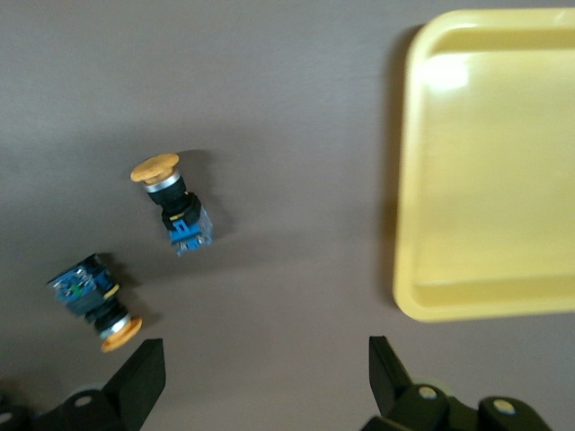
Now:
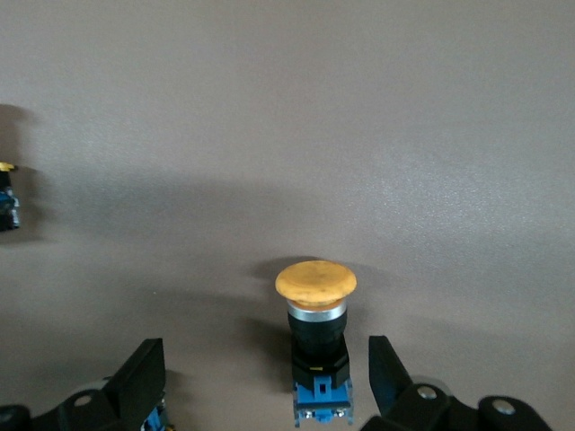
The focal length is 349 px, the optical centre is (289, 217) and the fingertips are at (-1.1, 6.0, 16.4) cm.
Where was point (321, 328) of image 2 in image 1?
[165, 192]
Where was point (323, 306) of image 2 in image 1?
[160, 179]
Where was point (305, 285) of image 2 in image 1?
[143, 170]
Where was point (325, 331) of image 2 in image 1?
[168, 194]
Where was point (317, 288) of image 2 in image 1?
[150, 170]
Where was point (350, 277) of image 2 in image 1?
[172, 157]
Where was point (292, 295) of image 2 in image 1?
[137, 179]
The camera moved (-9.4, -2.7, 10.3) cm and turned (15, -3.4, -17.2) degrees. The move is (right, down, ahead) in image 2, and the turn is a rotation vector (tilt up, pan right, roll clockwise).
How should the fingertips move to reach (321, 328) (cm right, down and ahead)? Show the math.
Same point in image 1: (165, 192)
Lens distortion: small
Corrected for the turn = (165, 192) rotated by (-15, 3.4, 17.2) degrees = (187, 250)
Shift in x = 187 - 321 = -134 px
Pixels from centre = 187 - 289 = -102 px
Depth = (focal length * move right - pixels from centre * move ahead) / shift = (349 * (-9.4) - (-102) * 10.3) / (-134) = (-3280.6 - (-1050.6)) / (-134) = -2230 / (-134) = 16.6 cm
Right of the camera = (x - centre x) * depth / focal length = (321 - 289) * 16.6 / 349 = 1.5 cm
Down from the camera = (y - centre y) * depth / focal length = (328 - 217) * 16.6 / 349 = 5.3 cm
From the fingertips = (right, down, depth) - fingertips = (1.5, 5.3, 16.6) - (-1.1, 6.0, 16.4) = (2.6, -0.7, 0.2) cm
Would closing now pinch that exact spot? maybe
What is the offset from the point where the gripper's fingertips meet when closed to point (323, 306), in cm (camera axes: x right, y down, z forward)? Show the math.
Same point in image 1: (160, 179)
Lens distortion: small
Corrected for the turn = (160, 179) rotated by (-15, 3.4, 17.2) degrees = (187, 237)
Shift in x = 187 - 323 = -136 px
Pixels from centre = 187 - 289 = -102 px
Depth = (focal length * move right - pixels from centre * move ahead) / shift = (349 * (-9.4) - (-102) * 10.3) / (-136) = (-3280.6 - (-1050.6)) / (-136) = -2230 / (-136) = 16.4 cm
Right of the camera = (x - centre x) * depth / focal length = (323 - 289) * 16.4 / 349 = 1.6 cm
Down from the camera = (y - centre y) * depth / focal length = (306 - 217) * 16.4 / 349 = 4.2 cm
From the fingertips = (right, down, depth) - fingertips = (1.6, 4.2, 16.4) - (-1.1, 6.0, 16.4) = (2.7, -1.8, 0.0) cm
Would closing now pinch that exact spot? maybe
